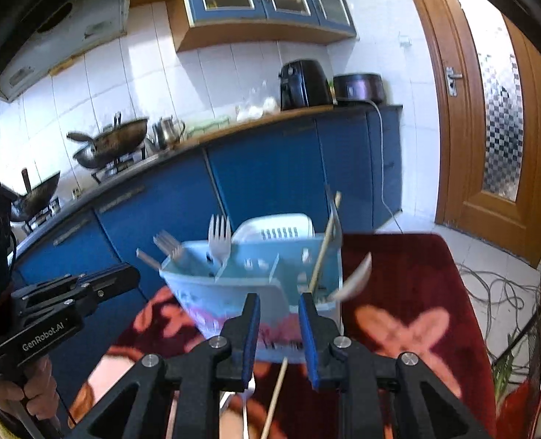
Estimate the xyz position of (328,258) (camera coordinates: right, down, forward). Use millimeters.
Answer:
(58, 39, 219)

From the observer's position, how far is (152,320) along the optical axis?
34.4cm

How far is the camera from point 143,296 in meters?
0.649

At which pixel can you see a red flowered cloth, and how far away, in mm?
(406, 274), 308 mm

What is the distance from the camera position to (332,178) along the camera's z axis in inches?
39.02

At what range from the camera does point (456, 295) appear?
23.7 centimetres

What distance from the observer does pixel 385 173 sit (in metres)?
1.240

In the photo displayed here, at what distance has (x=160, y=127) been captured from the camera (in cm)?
88.6

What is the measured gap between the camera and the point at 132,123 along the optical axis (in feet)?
2.040

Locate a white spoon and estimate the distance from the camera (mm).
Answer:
[358, 282], 157 mm

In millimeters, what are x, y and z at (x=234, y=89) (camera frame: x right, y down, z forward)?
(-206, -741, 1118)

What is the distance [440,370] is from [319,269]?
0.195 metres

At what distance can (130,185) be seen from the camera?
0.554 meters

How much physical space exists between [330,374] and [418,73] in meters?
1.543

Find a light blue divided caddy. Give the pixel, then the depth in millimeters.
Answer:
(203,293), 209 millimeters

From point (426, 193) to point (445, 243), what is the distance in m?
1.183

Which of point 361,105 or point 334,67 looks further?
point 334,67

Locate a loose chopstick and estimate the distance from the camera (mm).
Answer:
(273,403), 181 mm

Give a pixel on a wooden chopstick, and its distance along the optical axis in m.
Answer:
(325, 245), 0.206 m

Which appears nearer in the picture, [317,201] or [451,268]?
[451,268]

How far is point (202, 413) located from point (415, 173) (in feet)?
5.345
